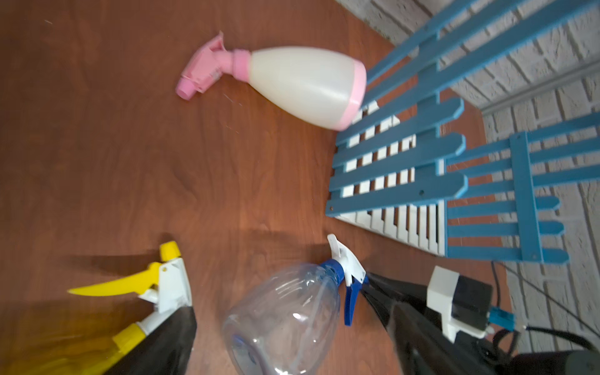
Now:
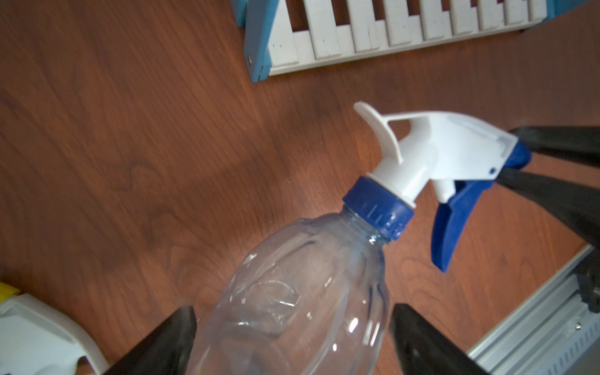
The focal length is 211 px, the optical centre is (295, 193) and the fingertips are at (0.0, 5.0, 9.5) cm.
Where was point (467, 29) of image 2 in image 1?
[413, 243]
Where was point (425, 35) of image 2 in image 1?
[397, 235]
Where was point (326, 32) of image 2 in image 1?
[362, 214]
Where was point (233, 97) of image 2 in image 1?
[315, 217]
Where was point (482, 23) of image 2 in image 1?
[419, 243]
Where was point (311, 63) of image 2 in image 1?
[352, 222]
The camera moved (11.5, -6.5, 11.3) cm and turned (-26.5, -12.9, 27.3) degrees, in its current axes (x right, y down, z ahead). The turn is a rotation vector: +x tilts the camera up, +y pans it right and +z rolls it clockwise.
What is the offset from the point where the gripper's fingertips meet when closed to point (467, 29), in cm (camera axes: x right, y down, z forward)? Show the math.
Match in image 1: (413, 243)
Lens distortion: small, but non-square pixels can throw off triangulation
Depth by eye ~ 18.1 cm
Right of the camera ~ 14.8 cm
Down from the camera ~ -13.2 cm
Offset = (right, down, depth) - fingertips = (14.8, -13.2, 18.1) - (0.0, 5.0, 9.5) = (14.8, -18.2, 8.6) cm
Is that point where the fingertips would close? no
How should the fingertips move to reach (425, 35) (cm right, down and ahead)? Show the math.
Match in image 1: (397, 235)
Lens distortion: small
With the camera's turn undone = (397, 235) rotated by (26.5, 12.9, -27.3) degrees = (459, 58)
Shift in x = 459 - 425 = 34 px
Pixels from centre = 459 - 295 = 164 px
Depth = (focal length * move right - pixels from centre * move ahead) / shift = (211 * 11.5 - 164 * 11.3) / 34 = (2426.5 - 1853.2) / 34 = 573.3 / 34 = 16.9 cm
Right of the camera ~ 10.5 cm
Down from the camera ~ -11.9 cm
Offset = (right, down, depth) - fingertips = (10.5, -11.9, 16.9) - (0.0, 5.0, 9.5) = (10.5, -16.9, 7.4) cm
Is that point where the fingertips would close? no
